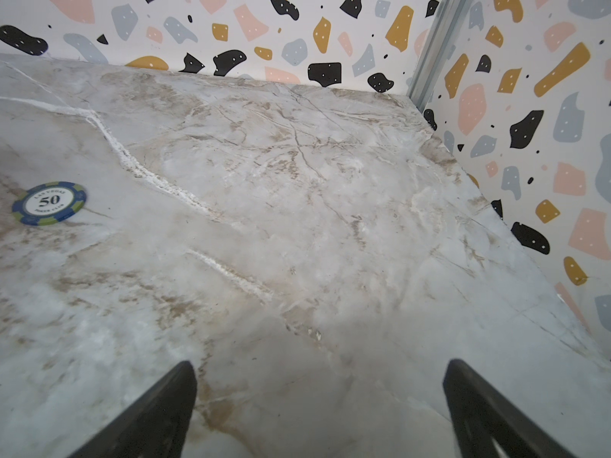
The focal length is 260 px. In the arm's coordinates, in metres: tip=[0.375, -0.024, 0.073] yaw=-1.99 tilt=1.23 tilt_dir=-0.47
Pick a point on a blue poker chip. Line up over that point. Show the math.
Blue poker chip: at (50, 202)
Where the gripper would land: (307, 409)
Offset right in the picture ≈ -0.189 m
Offset up in the picture ≈ 0.107 m
Picture right, in the arm's axes = (cos(yaw), sin(yaw)) = (cos(-1.99), sin(-1.99)) = (-0.407, -0.913)
Picture up, in the arm's axes = (-sin(yaw), cos(yaw)) = (0.913, -0.407)
Move = offset right × picture right + offset up × picture up = -0.189 × (-0.407, -0.913) + 0.107 × (0.913, -0.407) = (0.175, 0.129) m
Goal = tip + move = (0.375, -0.024) + (0.175, 0.129) = (0.550, 0.105) m
Distance to move = √(0.175² + 0.129²) = 0.217 m
Lined up before moving (within 0.02 m)? 0.217 ≥ 0.02, so no
